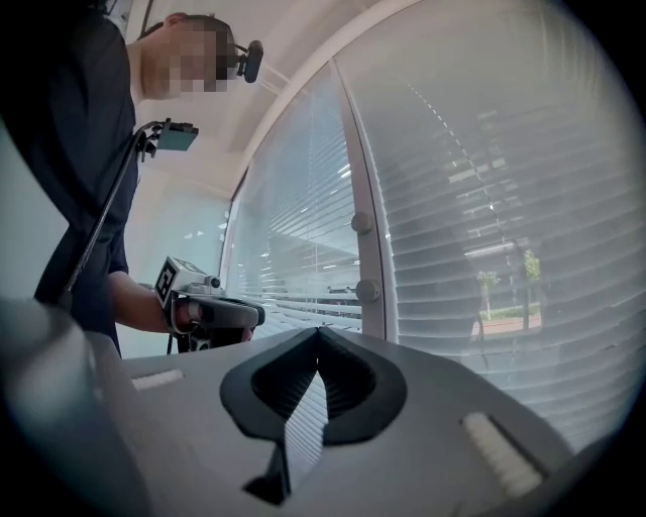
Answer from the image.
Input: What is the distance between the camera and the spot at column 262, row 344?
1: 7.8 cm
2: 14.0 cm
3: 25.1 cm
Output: 1
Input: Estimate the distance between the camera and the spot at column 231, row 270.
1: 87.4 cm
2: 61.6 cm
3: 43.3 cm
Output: 1
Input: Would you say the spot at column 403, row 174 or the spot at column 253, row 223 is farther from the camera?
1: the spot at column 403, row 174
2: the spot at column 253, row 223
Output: 2
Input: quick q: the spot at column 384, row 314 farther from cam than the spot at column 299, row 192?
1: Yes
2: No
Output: 2
